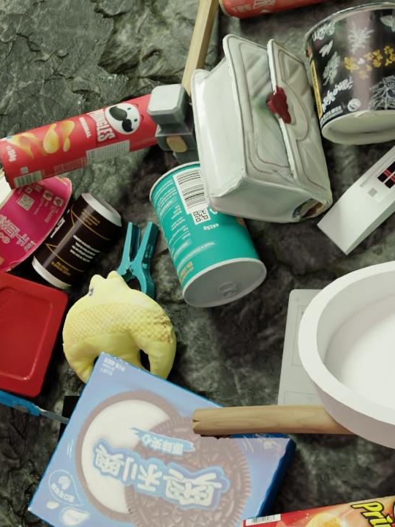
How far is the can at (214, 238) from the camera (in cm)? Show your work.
Opposite edges: (172, 169), (235, 300)
Actual size ≈ 17.5 cm
Size in pixels = √((235 − 172)² + (300 − 169)²) = 145 px
Focal length ≈ 670 px
Depth = focal length × actual size ÷ size in pixels = 670 × 17.5 ÷ 145 = 80.9 cm
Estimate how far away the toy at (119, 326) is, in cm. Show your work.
Opposite edges: (62, 332), (175, 333)
Actual size ≈ 14.4 cm
Size in pixels = √((175 − 62)² + (333 − 332)²) = 113 px
Depth = focal length × actual size ÷ size in pixels = 670 × 14.4 ÷ 113 = 85.4 cm
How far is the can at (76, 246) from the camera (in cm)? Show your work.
Opposite edges: (109, 204), (43, 279)
Actual size ≈ 13.9 cm
Size in pixels = √((109 − 43)² + (279 − 204)²) = 100 px
Depth = focal length × actual size ÷ size in pixels = 670 × 13.9 ÷ 100 = 93.1 cm
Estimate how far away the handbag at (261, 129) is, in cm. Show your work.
Opposite edges: (237, 35), (270, 222)
Actual size ≈ 21.9 cm
Size in pixels = √((270 − 237)² + (222 − 35)²) = 190 px
Depth = focal length × actual size ÷ size in pixels = 670 × 21.9 ÷ 190 = 77.2 cm
